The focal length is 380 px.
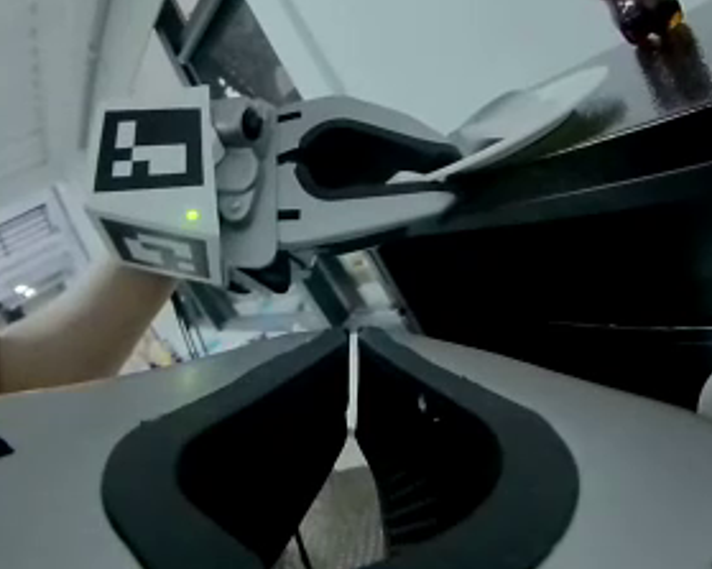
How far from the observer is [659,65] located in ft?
0.558

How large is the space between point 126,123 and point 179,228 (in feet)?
0.211

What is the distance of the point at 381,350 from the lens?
10.7 centimetres

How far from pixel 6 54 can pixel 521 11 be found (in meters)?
3.073

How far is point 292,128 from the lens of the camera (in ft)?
0.678

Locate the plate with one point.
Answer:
[539, 108]

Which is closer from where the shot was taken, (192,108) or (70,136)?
(192,108)

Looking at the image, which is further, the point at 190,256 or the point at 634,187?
the point at 190,256

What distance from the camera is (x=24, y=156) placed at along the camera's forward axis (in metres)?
2.989

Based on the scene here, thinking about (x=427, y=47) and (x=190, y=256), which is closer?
(x=190, y=256)

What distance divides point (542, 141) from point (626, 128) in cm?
5.5

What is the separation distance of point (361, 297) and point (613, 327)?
1.555m

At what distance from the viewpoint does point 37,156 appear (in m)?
3.161

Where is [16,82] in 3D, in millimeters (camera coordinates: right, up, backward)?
(-2556, 1268, -2023)

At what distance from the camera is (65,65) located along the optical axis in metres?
1.970

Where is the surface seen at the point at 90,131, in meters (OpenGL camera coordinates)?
(-2.254, 1.131, -2.674)

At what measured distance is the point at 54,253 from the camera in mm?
3879

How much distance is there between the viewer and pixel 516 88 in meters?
0.507
